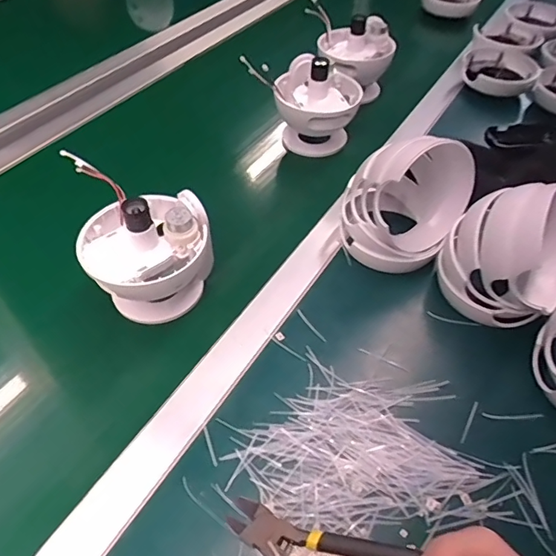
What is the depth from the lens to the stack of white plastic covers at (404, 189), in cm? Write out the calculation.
Edge pixels: (407, 139), (407, 272)
Physical size parallel to the image plane ≈ 14.0 cm
Size in the image = 272 − 139 = 133 px
Focal length ≈ 480 px
Depth = focal length × physical size ÷ size in the image = 480 × 14.0 ÷ 133 = 50.5 cm
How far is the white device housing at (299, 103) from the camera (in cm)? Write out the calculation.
Edge pixels: (239, 56), (343, 146)
Physical size parallel to the image plane ≈ 18.4 cm
Size in the image = √((343 − 239)² + (146 − 56)²) = 138 px
Depth = focal length × physical size ÷ size in the image = 480 × 18.4 ÷ 138 = 64.0 cm
